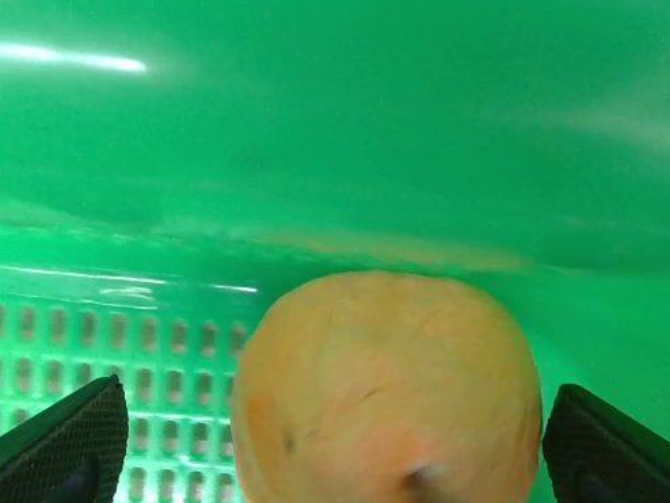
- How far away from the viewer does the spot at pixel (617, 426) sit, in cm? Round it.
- It's roughly 8 cm from the lens.
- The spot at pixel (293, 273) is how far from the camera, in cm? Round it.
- 12 cm or so.
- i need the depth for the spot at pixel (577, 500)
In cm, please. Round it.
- The spot at pixel (577, 500) sits about 9 cm away.
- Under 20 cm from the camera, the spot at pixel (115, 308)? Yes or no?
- Yes.
